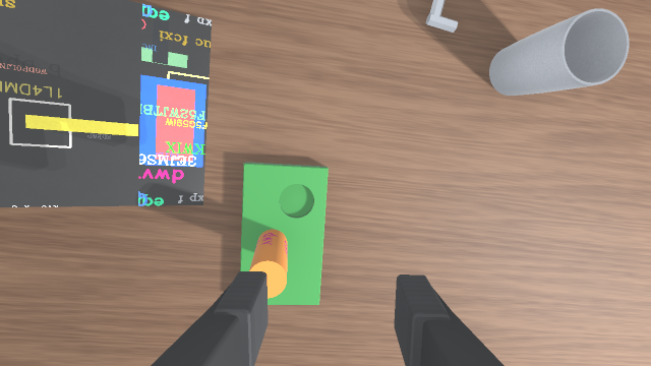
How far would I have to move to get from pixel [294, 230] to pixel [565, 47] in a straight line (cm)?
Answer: approx. 17.8 centimeters
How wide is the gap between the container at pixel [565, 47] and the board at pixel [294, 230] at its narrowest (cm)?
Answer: approx. 11.2 centimeters
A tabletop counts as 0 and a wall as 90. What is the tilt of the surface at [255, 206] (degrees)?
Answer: approx. 0 degrees
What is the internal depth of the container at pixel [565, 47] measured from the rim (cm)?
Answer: approx. 5.4 centimeters
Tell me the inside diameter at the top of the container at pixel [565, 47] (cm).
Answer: approx. 3.0 centimeters
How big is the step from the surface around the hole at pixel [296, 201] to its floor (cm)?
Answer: approx. 0.4 centimeters
